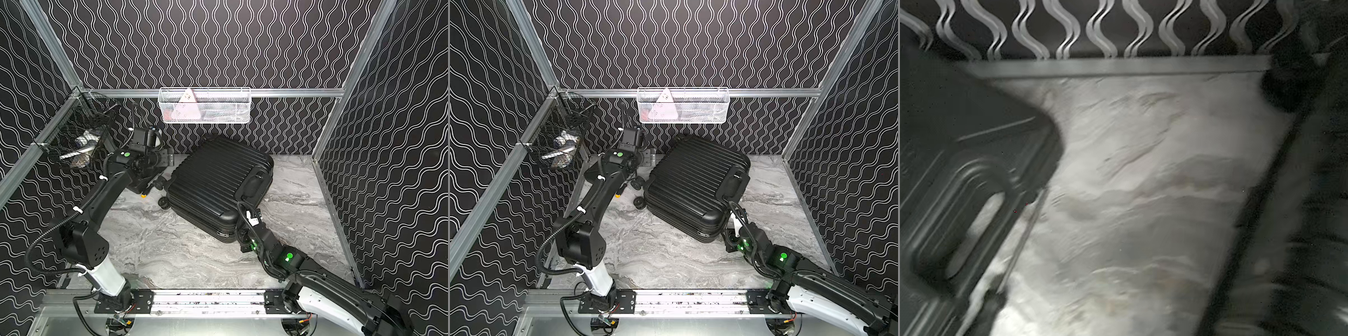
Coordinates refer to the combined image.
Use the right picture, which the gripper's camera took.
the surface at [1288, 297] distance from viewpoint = 16.9 cm
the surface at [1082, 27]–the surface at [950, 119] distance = 17.4 cm
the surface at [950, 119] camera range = 35.3 cm
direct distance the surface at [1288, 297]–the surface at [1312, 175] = 6.4 cm
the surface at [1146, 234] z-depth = 37.9 cm
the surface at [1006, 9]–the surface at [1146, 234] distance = 26.4 cm
